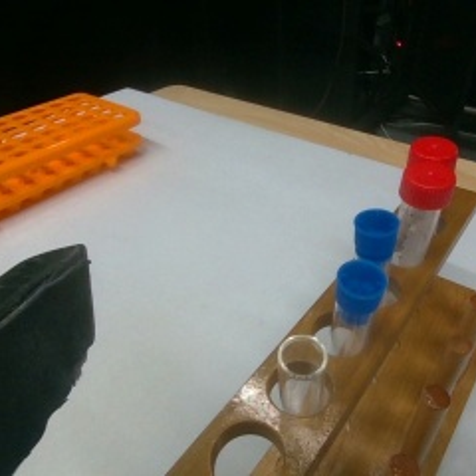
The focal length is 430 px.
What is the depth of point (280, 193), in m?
0.41
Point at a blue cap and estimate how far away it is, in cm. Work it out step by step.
Pixel: (375, 223)
Endpoints: (355, 230), (396, 240)
Size in the image = sqrt((396 - 355)^2 + (240 - 230)^2) = 42 px
Physical size ≈ 1.5 cm
Distance from the camera = focal length * physical size / size in the image = 430 * 1.5 / 42 = 15.4 cm
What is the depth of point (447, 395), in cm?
15.9
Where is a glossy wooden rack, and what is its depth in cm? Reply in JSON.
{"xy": [379, 423], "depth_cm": 21.2}
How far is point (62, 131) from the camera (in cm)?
43.5
